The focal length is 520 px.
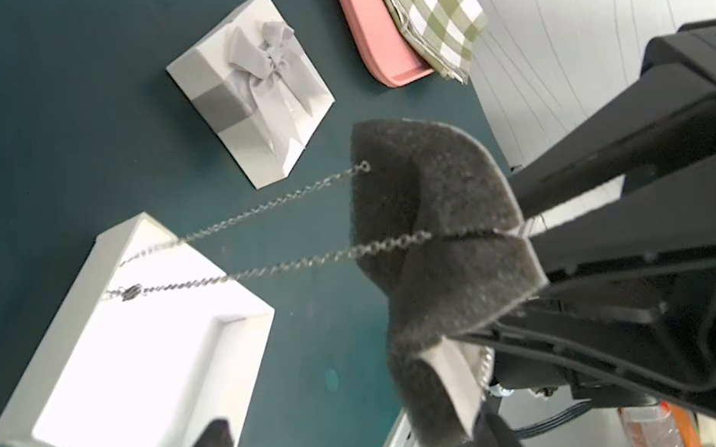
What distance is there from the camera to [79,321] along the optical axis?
0.556 ft

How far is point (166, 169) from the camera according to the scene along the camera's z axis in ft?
0.765

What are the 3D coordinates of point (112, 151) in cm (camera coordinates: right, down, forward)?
(-10.2, -2.9, 21.3)

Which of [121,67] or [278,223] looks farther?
[278,223]

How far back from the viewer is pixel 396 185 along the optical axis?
110 mm

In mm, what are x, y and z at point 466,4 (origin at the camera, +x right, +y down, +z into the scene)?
(121, -230, 553)

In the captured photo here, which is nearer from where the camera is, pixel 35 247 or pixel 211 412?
pixel 35 247

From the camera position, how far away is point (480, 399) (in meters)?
0.123

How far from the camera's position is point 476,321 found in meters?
0.098

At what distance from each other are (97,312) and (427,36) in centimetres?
40.9

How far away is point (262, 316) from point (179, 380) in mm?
39

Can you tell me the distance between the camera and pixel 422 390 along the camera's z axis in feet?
0.359

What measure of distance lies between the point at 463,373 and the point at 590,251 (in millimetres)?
36

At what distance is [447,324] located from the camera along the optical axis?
0.099 meters

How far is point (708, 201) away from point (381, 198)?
6.6 centimetres

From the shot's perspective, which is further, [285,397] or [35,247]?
[285,397]

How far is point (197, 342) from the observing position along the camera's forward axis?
0.741 feet

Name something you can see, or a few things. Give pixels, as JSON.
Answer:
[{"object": "necklace", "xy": [278, 268]}]
